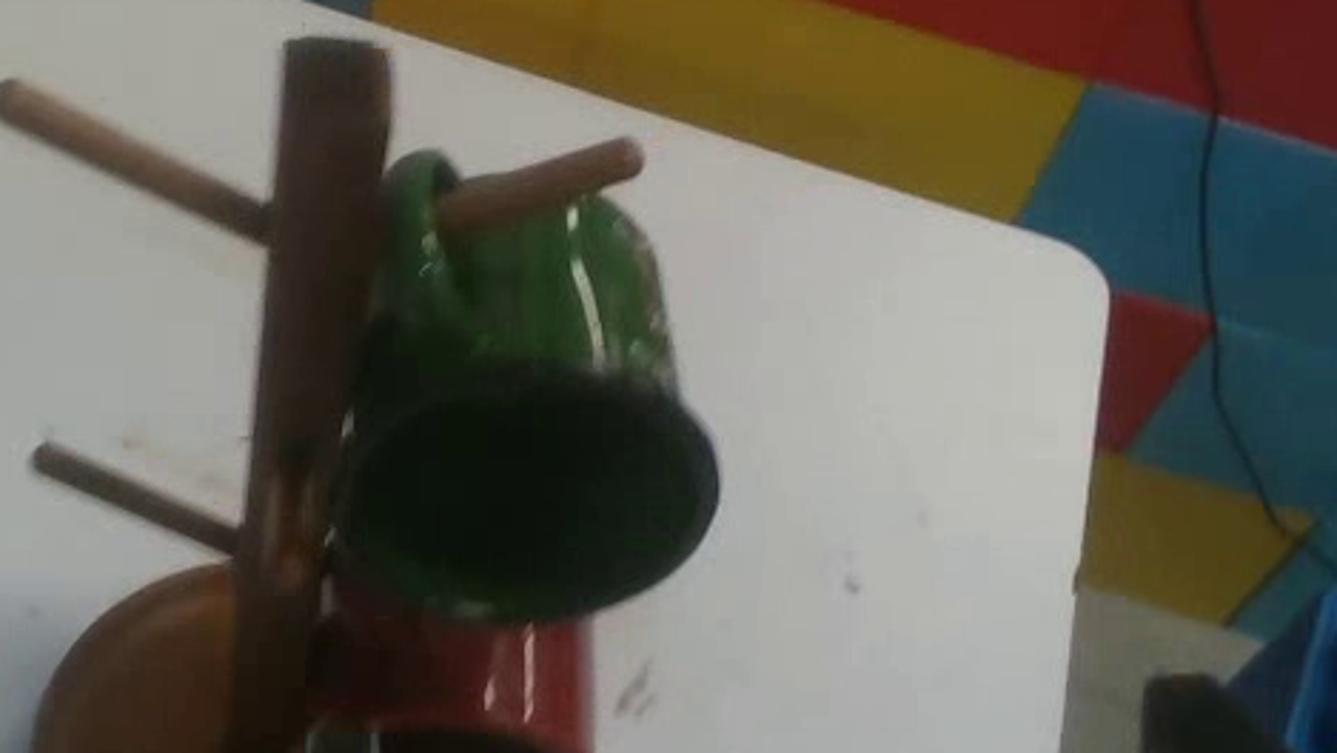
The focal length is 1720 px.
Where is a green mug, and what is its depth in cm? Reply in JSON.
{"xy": [534, 474], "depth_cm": 43.9}
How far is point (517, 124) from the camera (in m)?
0.816
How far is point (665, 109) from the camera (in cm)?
114.8
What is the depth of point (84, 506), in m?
0.652
